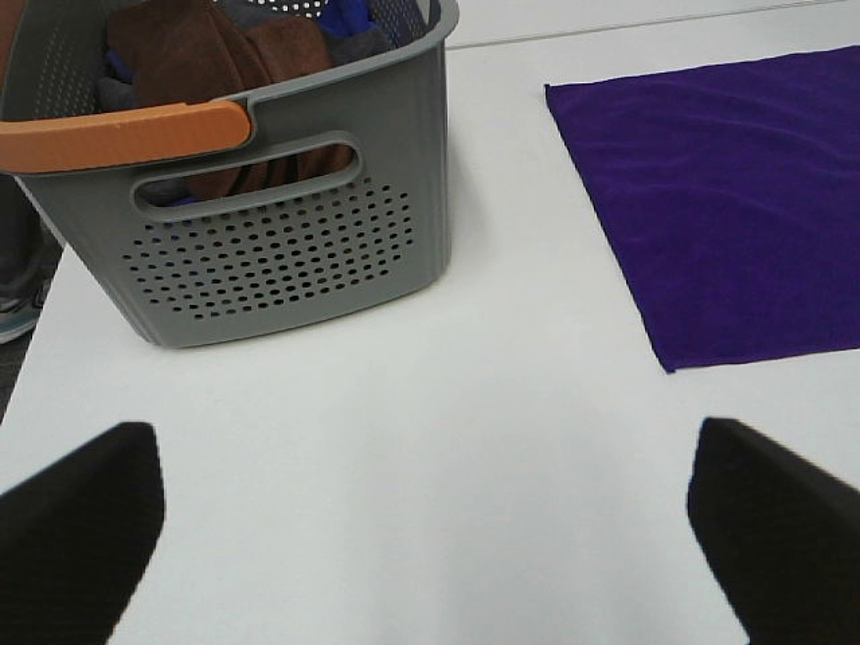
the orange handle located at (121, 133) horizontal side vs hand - left
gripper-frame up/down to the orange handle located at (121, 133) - up by 32 mm
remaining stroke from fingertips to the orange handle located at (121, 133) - 215 mm
